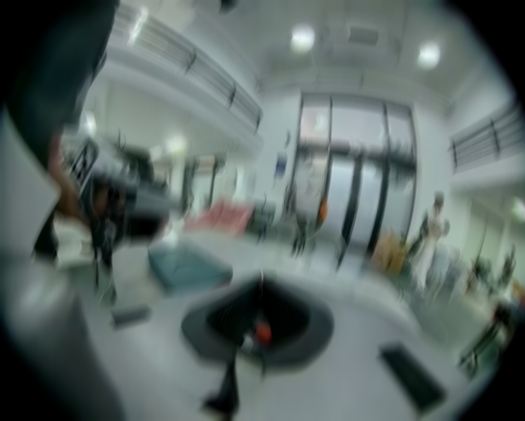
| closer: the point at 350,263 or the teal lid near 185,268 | the teal lid near 185,268 |
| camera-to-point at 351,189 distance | 2.88 m |
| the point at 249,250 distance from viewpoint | 0.62 m |
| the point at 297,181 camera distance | 3.46 m |
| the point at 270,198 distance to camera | 3.63 m |
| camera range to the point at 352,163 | 2.76 m |
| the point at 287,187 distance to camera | 3.40 m |
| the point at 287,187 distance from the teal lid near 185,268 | 3.38 m |
